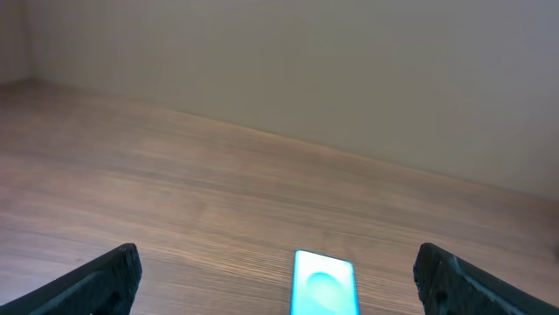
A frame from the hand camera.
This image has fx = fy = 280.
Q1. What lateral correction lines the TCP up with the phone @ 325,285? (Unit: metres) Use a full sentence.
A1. With respect to the gripper tips, the lateral displacement of the phone @ 325,285 is 0.049 m to the right.

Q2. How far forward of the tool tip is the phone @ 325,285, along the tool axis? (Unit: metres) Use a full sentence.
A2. Ignoring sideways offset, the phone @ 325,285 is ahead of the fingertips along the approach axis by 0.143 m.

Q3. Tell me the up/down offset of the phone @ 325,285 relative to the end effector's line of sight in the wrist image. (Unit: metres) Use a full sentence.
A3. On the wrist cam picture, the phone @ 325,285 is away from where the fingers aim, vertically, by 0.186 m down.

